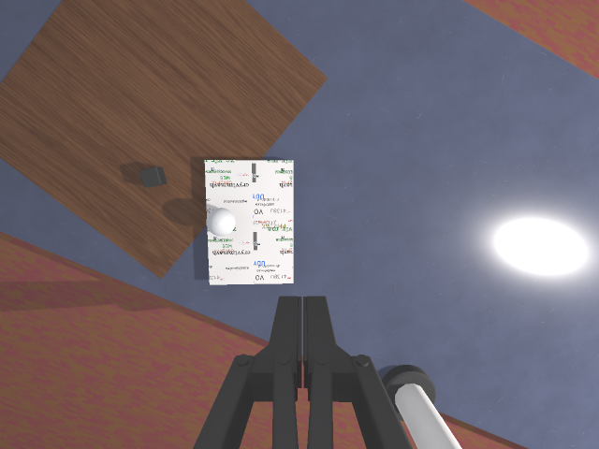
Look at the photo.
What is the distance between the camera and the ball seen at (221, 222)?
40.6 centimeters.
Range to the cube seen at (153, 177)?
42.4 centimeters.
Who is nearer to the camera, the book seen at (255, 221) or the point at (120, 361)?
The book seen at (255, 221).
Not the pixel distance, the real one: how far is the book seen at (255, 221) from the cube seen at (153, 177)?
15.5 centimeters.
